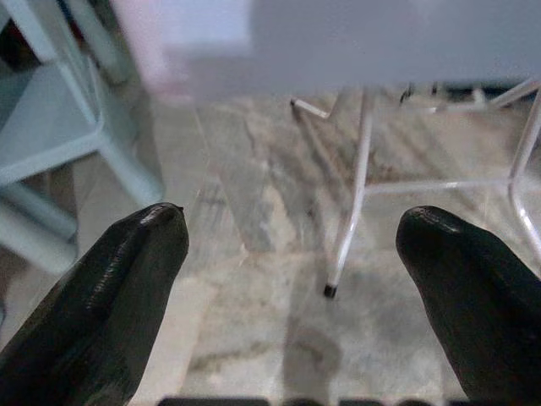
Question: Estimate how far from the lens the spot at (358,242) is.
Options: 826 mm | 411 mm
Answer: 826 mm

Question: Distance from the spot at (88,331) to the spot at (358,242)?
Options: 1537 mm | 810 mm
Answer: 810 mm

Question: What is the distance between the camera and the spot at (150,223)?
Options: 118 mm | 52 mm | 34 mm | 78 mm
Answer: 78 mm

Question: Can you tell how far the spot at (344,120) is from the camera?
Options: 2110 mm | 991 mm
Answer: 991 mm

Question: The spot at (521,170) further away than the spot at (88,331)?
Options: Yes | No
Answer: Yes

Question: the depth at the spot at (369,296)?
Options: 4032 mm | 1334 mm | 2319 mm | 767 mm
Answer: 767 mm

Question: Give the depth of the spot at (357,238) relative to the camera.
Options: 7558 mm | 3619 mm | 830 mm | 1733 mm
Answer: 830 mm

